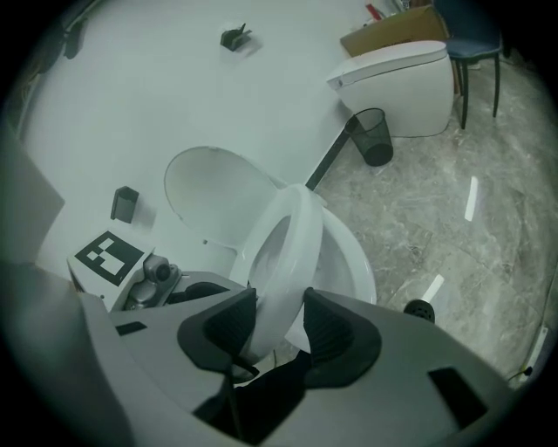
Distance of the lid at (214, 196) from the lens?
45.2 cm
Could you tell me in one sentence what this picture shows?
A wide-angle view from a gripper shows its dark fingers at the raised seat of a white toilet, in a room with white walls and a grey marbled floor.
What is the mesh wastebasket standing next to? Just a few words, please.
A white, toilet-like fixture
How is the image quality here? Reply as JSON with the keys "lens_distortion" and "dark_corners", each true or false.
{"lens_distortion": true, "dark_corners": true}
